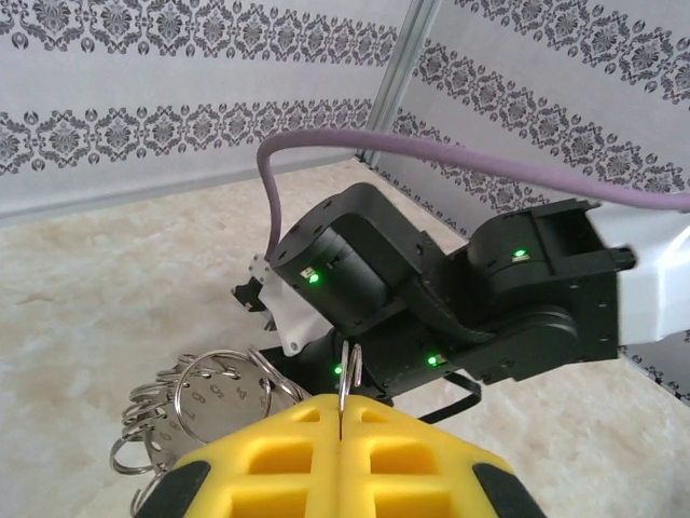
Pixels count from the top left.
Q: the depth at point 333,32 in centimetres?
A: 66.8
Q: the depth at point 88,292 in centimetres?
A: 42.0
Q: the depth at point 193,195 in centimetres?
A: 59.5
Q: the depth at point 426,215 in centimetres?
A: 76.6
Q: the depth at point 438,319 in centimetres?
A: 21.5
